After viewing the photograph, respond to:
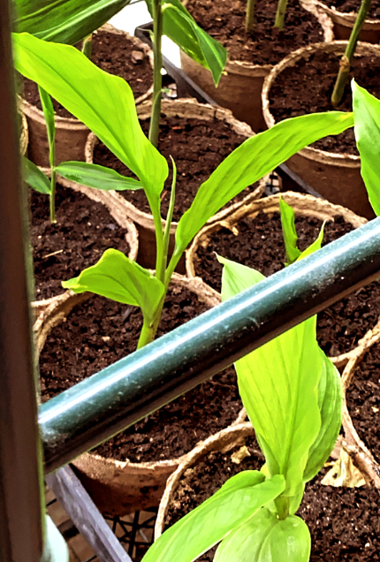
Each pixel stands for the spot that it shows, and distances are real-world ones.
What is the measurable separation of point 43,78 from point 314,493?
51 cm

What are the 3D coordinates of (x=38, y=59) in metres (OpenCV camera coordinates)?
(-0.12, -0.18, 0.64)

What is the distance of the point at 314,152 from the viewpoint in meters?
1.17

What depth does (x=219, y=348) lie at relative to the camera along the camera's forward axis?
26 cm

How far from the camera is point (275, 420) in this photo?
2.09 feet

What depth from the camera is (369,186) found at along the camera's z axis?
0.70 m

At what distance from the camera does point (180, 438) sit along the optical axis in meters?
0.90

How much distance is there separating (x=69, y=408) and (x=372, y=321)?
0.82 metres

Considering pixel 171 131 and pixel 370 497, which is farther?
pixel 171 131

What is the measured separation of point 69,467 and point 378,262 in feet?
2.10

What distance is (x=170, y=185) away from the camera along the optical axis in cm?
121

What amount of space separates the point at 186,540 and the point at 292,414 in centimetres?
14

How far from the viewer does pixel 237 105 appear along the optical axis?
136 cm

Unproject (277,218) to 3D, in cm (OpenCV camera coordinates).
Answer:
(13, -9, 115)

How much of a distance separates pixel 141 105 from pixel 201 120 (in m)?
0.11

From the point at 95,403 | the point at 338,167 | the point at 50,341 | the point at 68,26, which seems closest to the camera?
the point at 95,403

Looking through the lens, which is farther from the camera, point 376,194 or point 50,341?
point 50,341

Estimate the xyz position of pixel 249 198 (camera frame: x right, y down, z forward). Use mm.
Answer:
(85, -118, 1135)

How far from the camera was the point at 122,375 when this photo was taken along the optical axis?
250 millimetres

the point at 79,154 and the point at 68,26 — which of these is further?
the point at 79,154

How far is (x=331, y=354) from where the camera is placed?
969 mm

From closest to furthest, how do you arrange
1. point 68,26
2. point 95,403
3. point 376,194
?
1. point 95,403
2. point 376,194
3. point 68,26

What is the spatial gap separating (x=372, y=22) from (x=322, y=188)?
1.27 ft
